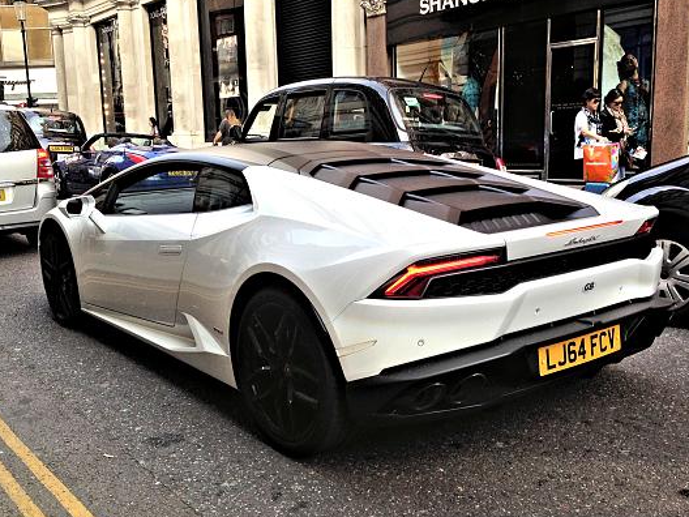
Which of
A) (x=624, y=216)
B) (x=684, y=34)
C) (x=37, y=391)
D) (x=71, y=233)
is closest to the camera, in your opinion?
(x=624, y=216)

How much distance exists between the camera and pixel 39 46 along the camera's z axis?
186 ft

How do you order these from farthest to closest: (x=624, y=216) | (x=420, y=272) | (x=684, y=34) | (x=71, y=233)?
(x=684, y=34) → (x=71, y=233) → (x=624, y=216) → (x=420, y=272)

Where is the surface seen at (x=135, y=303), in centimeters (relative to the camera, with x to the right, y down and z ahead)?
(-126, 27, 464)

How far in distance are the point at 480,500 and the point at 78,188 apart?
12757 millimetres

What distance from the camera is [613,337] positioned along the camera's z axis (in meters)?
3.57

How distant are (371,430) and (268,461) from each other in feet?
1.66

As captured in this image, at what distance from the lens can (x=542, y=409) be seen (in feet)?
13.1

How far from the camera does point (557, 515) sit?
9.75 ft

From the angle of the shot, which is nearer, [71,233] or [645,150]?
[71,233]

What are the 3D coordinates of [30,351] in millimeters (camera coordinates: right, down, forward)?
(-2149, 639, 5268)

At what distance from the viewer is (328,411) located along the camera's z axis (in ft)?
10.4

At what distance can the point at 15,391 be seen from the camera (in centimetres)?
447

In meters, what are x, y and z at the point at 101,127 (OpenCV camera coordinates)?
(-11.23, -6.05, 35.50)

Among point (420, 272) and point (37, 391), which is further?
point (37, 391)

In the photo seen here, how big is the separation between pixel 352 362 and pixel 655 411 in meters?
1.83

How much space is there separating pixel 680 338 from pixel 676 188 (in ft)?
3.53

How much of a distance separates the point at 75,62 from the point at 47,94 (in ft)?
74.7

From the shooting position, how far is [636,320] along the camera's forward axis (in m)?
3.65

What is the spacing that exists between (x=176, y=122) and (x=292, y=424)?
23.3 m

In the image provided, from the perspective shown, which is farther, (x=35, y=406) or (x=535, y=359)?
(x=35, y=406)

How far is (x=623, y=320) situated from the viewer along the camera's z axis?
3.57m

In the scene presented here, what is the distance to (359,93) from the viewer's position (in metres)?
8.17
